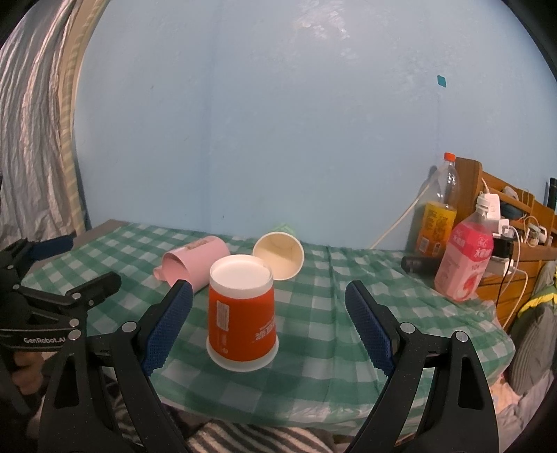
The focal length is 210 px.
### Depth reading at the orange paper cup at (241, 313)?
6.8 in

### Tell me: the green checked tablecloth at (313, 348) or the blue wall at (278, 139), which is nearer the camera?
the green checked tablecloth

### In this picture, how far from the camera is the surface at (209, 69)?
15.3 in

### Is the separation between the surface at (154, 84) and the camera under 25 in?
yep

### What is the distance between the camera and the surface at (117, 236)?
17.9 in

